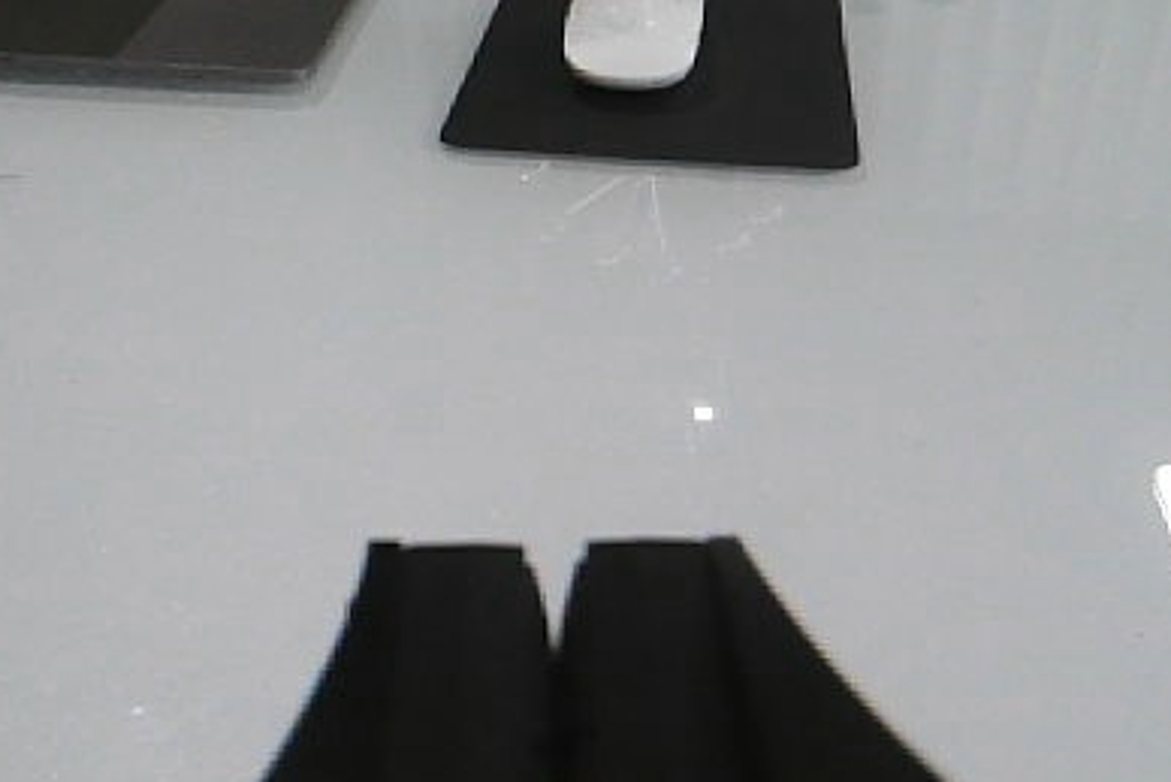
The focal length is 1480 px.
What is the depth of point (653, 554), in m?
0.114
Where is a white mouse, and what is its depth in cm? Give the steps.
Position in the image: (632, 31)
Edge pixels: (565, 34), (698, 34)
Span in pixels = 698 - 565 = 133 px
Actual span ~ 5.6 cm
Distance from the camera = focal length * actual span / span in pixels = 1480 * 5.6 / 133 = 62.3 cm
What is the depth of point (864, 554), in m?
0.377
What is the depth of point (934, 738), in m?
0.326
